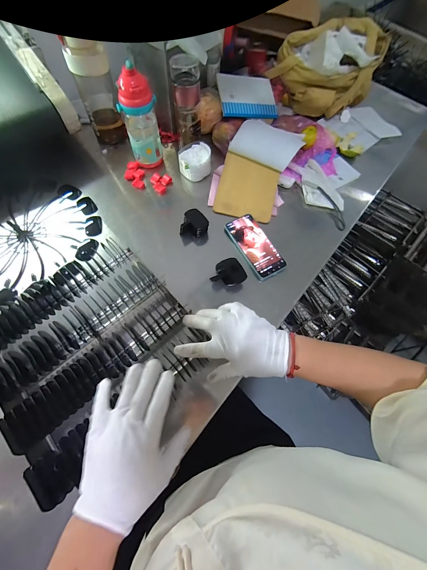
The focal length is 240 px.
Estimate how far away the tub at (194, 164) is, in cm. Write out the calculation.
Edges: (194, 142), (194, 182)
Physical size ≈ 10.4 cm
Apparent size = 182 - 142 = 40 px
Distance = focal length * physical size / apparent size = 240 * 10.4 / 40 = 62.4 cm
